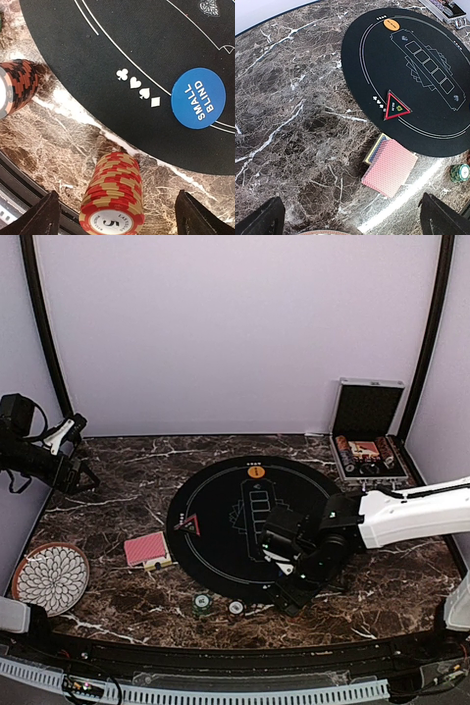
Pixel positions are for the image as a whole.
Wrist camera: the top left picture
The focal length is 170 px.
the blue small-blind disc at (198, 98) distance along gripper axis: 0.05 m
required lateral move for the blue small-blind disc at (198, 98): right
